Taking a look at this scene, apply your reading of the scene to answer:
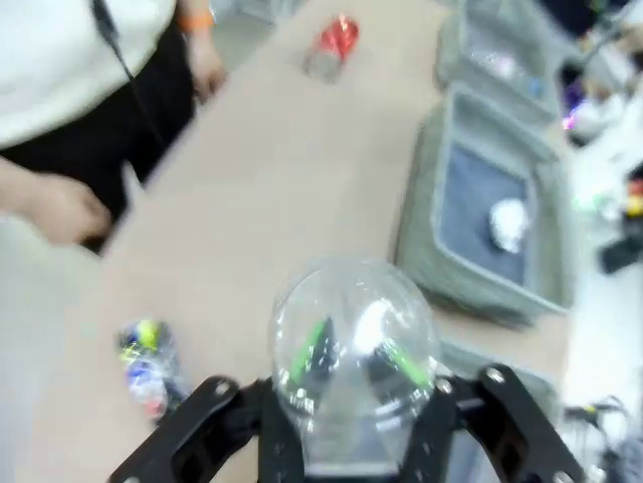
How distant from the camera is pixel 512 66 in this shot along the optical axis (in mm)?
577

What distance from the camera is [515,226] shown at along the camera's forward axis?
43.8cm

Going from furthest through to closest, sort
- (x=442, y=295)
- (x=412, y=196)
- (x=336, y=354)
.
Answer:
1. (x=412, y=196)
2. (x=442, y=295)
3. (x=336, y=354)

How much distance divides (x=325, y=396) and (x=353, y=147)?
0.399 m

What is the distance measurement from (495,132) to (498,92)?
3.32 inches

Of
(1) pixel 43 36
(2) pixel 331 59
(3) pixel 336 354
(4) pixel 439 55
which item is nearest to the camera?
(3) pixel 336 354

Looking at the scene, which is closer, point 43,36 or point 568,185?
point 43,36

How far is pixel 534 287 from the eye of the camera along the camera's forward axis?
429 mm

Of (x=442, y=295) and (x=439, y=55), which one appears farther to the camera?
(x=439, y=55)

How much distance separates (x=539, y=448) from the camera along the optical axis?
73 mm

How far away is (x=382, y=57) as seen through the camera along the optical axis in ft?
1.818

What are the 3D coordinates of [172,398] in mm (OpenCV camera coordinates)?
(-126, 125, 263)

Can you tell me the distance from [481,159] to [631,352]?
671 mm

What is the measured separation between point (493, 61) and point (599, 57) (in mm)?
1525

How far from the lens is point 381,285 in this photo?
0.113 metres

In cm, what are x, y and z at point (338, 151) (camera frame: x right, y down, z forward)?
(1.5, -12.0, 44.7)

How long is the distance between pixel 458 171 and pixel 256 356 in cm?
35.7

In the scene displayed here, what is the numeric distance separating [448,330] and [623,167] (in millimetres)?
667

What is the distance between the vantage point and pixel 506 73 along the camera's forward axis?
1.884 feet

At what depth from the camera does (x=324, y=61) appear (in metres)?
0.470

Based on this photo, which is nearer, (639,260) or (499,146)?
(499,146)

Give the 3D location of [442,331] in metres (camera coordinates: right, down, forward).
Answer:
(0.131, 0.095, 0.388)

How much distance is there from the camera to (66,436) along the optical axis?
9.97 inches
